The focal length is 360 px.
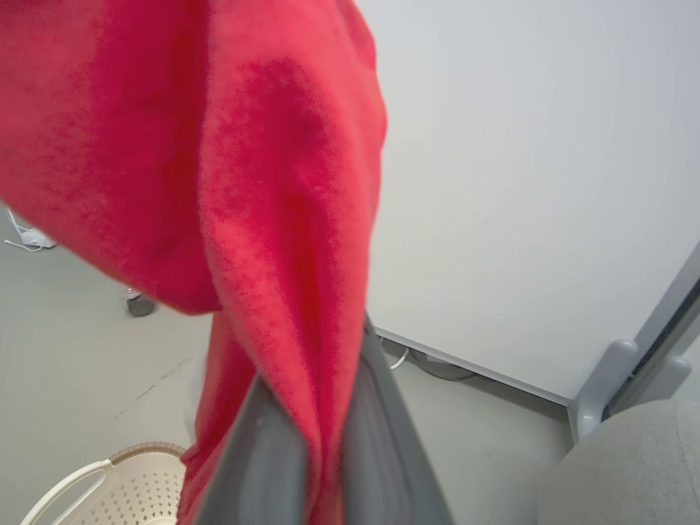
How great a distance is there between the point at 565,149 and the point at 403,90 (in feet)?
0.837

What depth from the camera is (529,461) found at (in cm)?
65.6

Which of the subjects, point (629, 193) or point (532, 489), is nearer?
point (629, 193)

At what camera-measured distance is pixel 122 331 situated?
30.52 inches

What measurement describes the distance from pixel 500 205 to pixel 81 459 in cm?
78.5

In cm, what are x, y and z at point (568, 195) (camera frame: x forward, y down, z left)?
(54.8, -10.0, -32.7)

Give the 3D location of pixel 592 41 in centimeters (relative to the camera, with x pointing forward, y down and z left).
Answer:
(46.0, -28.4, -31.2)

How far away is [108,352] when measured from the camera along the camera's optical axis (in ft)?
2.350

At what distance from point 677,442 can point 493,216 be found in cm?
37.1

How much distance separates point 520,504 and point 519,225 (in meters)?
0.457

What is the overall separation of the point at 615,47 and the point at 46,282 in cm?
125.2

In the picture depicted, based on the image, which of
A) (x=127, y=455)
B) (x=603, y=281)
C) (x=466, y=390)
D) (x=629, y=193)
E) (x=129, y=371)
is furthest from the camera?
(x=466, y=390)

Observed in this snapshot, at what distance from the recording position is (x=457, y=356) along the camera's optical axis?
0.749m

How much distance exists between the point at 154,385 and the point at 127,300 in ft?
0.791

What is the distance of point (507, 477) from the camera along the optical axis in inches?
24.53

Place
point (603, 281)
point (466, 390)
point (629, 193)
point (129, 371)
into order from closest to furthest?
point (629, 193), point (603, 281), point (129, 371), point (466, 390)

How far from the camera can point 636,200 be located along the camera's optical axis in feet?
1.698

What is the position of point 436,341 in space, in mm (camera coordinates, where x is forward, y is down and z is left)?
(753, 165, -178)

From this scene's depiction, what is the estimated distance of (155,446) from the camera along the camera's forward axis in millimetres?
417

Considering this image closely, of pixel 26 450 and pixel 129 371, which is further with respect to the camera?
pixel 129 371

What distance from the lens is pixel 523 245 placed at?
60.4 centimetres

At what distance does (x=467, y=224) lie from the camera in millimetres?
625
